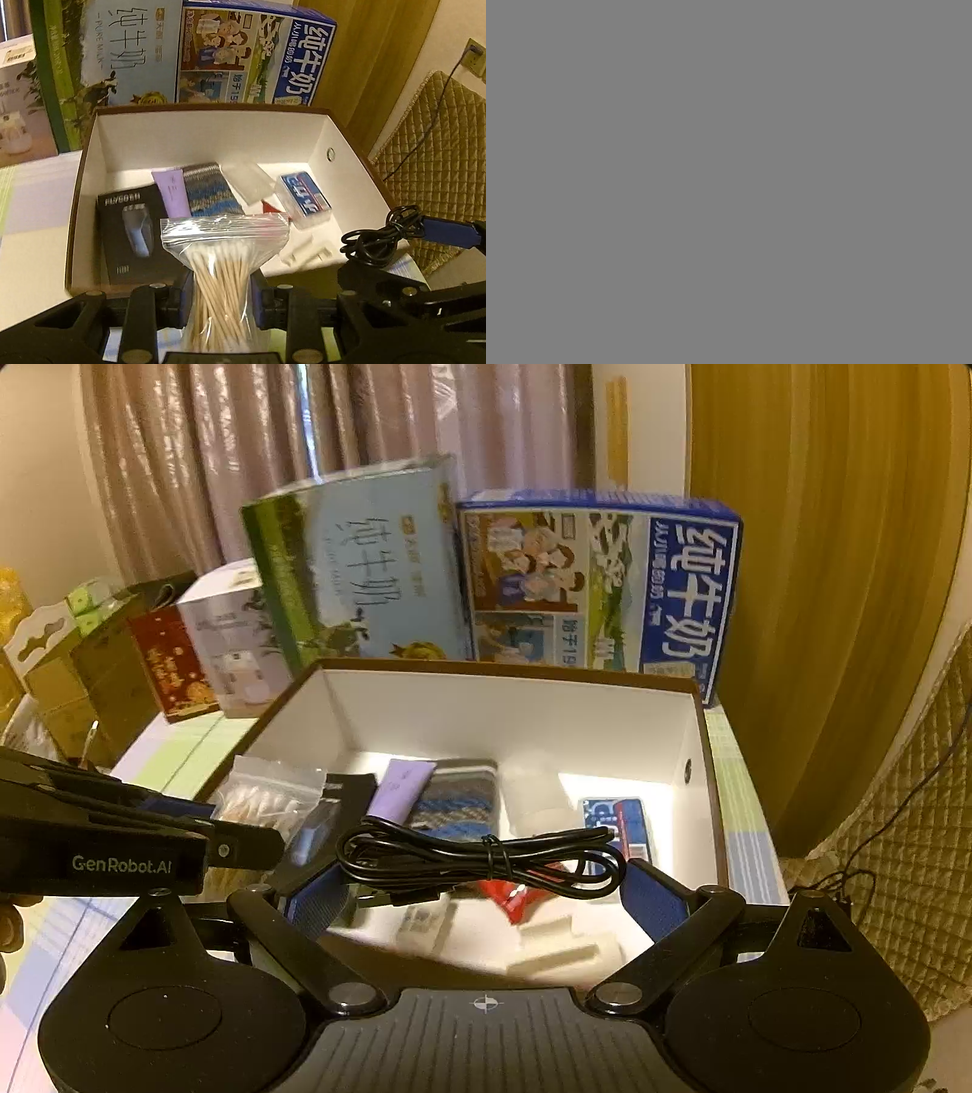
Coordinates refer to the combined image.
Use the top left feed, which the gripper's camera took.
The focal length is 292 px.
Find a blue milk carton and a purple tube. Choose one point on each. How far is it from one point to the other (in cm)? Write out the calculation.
Blue milk carton: at (253, 60), depth ≈ 45.8 cm
Purple tube: at (172, 193), depth ≈ 36.5 cm
Offset across the image ≈ 26.2 cm
Depth offset = 45.8 - 36.5 = 9.3 cm
Straight-line distance = √(offset across the image² + depth offset²) = √(26.2² + 9.3²) = 27.8 cm
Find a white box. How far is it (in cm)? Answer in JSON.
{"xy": [5, 107], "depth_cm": 32.3}
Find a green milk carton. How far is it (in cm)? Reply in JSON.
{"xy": [105, 56], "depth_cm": 33.9}
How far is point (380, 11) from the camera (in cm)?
52.4
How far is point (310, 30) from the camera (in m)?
0.43
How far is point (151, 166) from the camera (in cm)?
43.2
